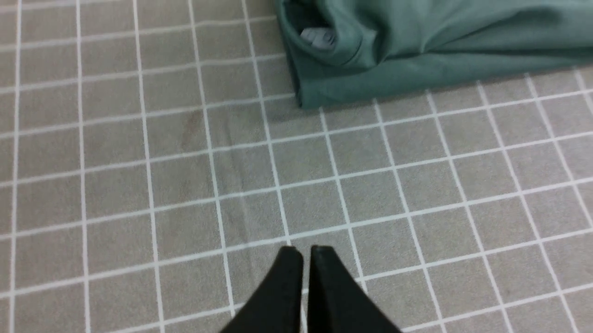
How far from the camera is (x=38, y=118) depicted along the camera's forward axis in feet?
1.067

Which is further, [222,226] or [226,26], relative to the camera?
[226,26]

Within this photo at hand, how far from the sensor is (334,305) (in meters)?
0.083

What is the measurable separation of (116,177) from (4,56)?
14.4 cm

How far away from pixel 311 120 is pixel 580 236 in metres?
0.235

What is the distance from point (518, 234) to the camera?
0.331 meters

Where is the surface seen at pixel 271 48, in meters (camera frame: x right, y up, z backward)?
(-0.023, 0.107, -0.364)

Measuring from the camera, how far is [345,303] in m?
0.084

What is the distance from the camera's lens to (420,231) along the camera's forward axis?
0.322 meters

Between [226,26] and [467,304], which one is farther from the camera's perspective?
[226,26]

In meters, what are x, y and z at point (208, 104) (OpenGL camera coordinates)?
(-0.074, 0.055, -0.342)

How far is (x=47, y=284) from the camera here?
0.939 ft

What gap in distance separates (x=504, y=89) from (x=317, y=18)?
179mm

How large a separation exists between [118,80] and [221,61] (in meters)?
0.085

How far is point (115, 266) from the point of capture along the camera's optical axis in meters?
0.294

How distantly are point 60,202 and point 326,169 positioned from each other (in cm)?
19.8

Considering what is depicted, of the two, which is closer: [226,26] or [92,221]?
[92,221]

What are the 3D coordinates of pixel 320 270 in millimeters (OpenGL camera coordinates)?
(5, -23, -98)

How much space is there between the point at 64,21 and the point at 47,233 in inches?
7.18

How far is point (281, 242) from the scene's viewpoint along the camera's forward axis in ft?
1.017

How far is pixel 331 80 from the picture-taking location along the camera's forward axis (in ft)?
1.093
